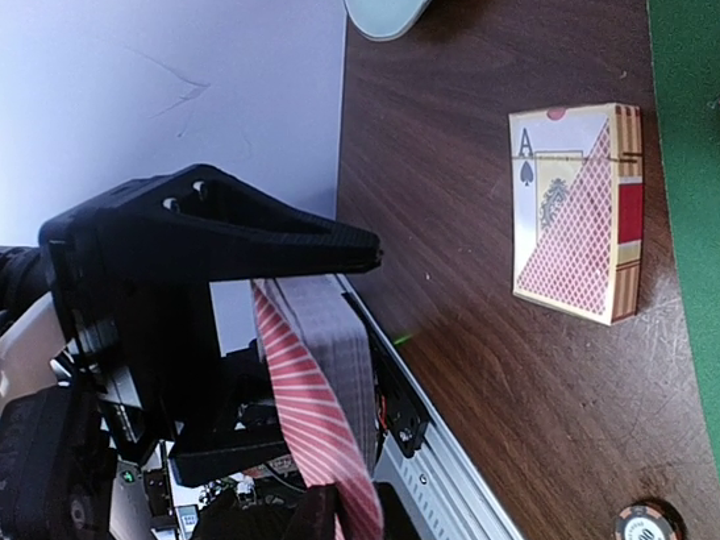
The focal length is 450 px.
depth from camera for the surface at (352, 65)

41.6cm

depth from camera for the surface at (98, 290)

11.5cm

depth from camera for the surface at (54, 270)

11.1cm

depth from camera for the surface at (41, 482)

6.6cm

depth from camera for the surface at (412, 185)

34.5cm

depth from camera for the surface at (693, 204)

13.7cm

